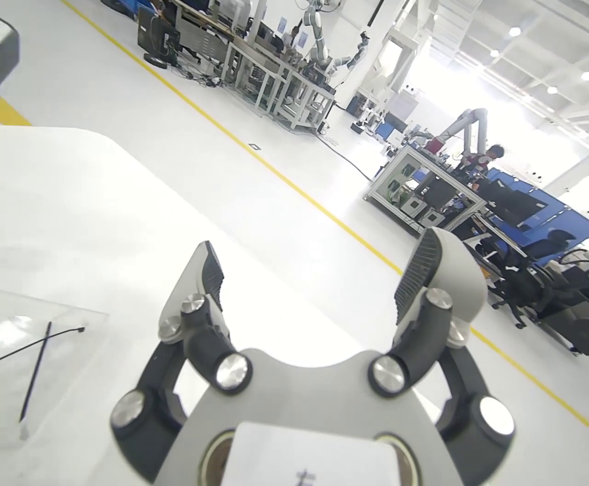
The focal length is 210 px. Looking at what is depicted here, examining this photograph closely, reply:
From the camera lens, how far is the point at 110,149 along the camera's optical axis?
0.442 metres

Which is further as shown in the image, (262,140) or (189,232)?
(262,140)

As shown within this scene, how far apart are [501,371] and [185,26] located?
5523 mm

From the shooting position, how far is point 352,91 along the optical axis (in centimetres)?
553.8

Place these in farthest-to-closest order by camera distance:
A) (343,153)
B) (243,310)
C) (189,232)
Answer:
(343,153) > (189,232) > (243,310)

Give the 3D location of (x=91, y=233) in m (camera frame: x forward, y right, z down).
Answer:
(0.304, -0.328, 0.009)

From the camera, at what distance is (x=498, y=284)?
112.17 inches

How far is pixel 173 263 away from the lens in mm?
336

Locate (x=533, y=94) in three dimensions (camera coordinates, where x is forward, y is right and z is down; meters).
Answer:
(4.653, 5.029, -3.022)

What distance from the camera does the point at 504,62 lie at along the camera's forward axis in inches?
186.24

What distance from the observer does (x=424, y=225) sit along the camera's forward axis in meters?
3.070

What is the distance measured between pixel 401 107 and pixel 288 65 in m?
3.617

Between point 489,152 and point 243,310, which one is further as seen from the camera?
point 489,152

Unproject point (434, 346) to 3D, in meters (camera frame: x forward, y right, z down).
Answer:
(0.062, 0.037, 0.036)

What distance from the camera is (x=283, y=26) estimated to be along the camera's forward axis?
3.680m

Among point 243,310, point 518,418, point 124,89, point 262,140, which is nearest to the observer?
point 243,310

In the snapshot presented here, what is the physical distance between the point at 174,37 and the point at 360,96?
175.43 inches

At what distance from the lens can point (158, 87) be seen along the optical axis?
2264mm

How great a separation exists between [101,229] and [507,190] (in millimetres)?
3697

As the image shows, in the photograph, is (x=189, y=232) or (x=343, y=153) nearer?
(x=189, y=232)

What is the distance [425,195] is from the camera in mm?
3026

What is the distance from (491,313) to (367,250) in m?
1.987

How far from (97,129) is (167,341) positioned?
203.5 centimetres
